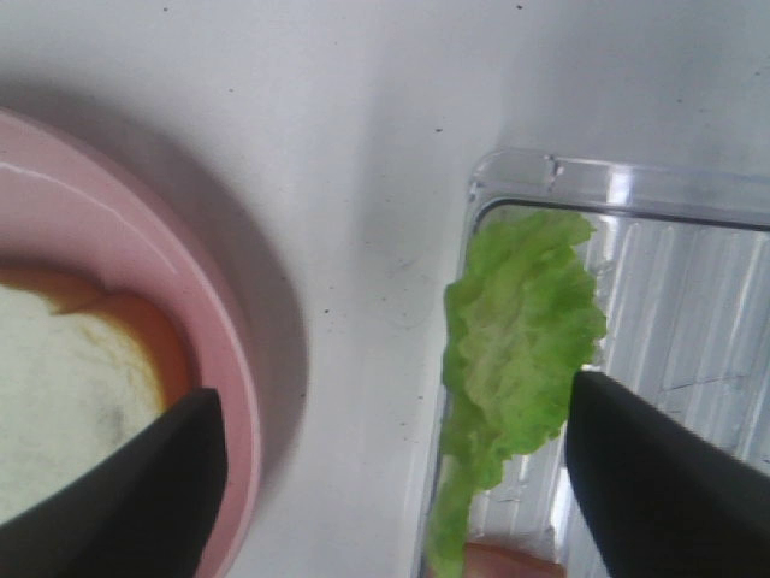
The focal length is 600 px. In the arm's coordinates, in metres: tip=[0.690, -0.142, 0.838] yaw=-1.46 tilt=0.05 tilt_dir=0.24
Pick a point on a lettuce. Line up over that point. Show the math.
Lettuce: at (525, 324)
Where the gripper would land: (380, 267)
Gap right in the picture ≈ 0.048 m
Gap up in the picture ≈ -0.013 m
Picture right, in the arm's axes = (cos(yaw), sin(yaw)) = (cos(-1.46), sin(-1.46)) = (0.111, -0.994)
Picture up, in the arm's axes = (-sin(yaw), cos(yaw)) = (0.994, 0.111)
Move = gap right × picture right + gap up × picture up = 0.048 × (0.111, -0.994) + (-0.013) × (0.994, 0.111) = (-0.008, -0.049) m
Target = tip + move = (0.690, -0.142) + (-0.008, -0.049) = (0.682, -0.191) m
Distance to move = √((-0.008)² + (-0.049)²) = 0.050 m
Lined up before moving (within 0.02 m)? 0.050 ≥ 0.02, so no
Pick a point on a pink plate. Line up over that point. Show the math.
Pink plate: at (76, 213)
Where the gripper would land: (380, 267)
Gap right in the picture ≈ -0.103 m
Gap up in the picture ≈ 0.018 m
Picture right, in the arm's axes = (cos(yaw), sin(yaw)) = (cos(-1.46), sin(-1.46)) = (0.111, -0.994)
Picture up, in the arm's axes = (-sin(yaw), cos(yaw)) = (0.994, 0.111)
Move = gap right × picture right + gap up × picture up = -0.103 × (0.111, -0.994) + 0.018 × (0.994, 0.111) = (0.006, 0.104) m
Target = tip + move = (0.690, -0.142) + (0.006, 0.104) = (0.696, -0.038) m
Distance to move = √(0.006² + 0.104²) = 0.104 m
Lined up before moving (within 0.02 m)? 0.104 ≥ 0.02, so no
